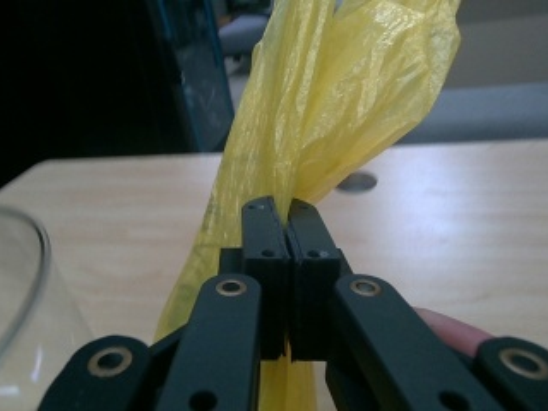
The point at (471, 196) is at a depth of 38.4cm.
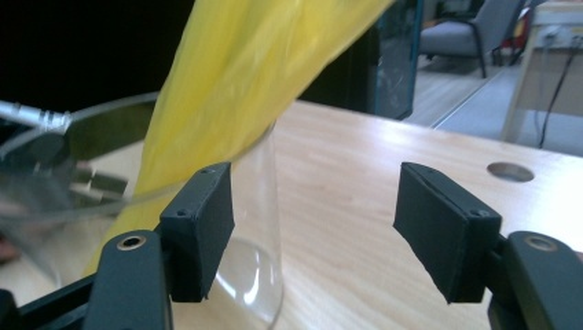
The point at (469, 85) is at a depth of 258.9cm.
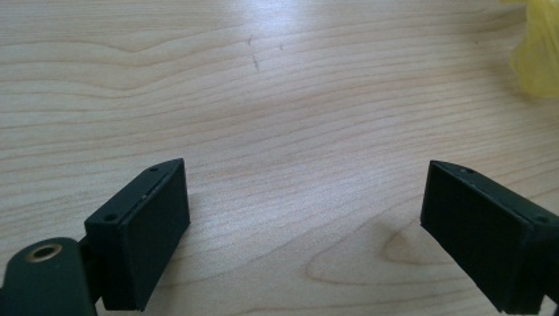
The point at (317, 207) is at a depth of 11.0cm.
